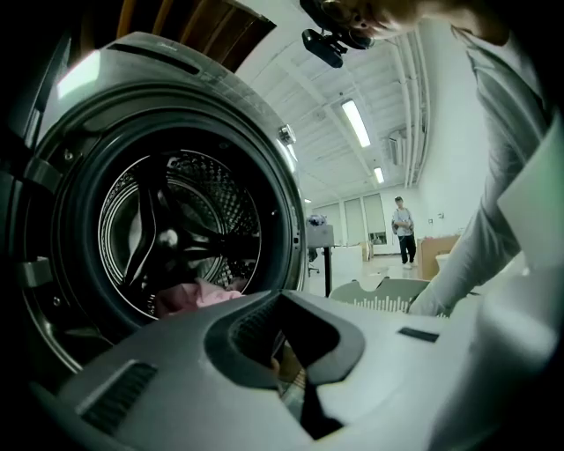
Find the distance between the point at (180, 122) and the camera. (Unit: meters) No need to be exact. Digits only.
0.14
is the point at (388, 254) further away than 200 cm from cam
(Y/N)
Y
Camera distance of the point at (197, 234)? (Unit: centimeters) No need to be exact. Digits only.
55
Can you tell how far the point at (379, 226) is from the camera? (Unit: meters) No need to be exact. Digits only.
4.51
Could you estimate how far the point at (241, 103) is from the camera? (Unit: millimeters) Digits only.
212
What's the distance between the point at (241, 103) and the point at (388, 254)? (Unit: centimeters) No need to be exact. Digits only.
586
